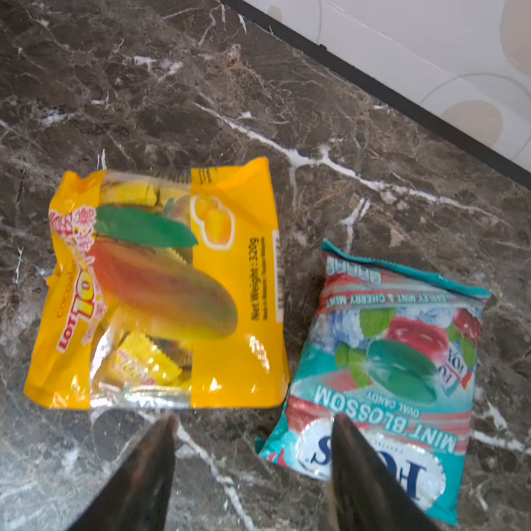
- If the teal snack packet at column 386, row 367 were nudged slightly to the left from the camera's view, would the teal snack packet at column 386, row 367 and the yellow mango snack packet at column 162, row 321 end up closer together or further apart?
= closer together
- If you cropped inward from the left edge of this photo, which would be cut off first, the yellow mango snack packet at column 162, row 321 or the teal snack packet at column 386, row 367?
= the yellow mango snack packet
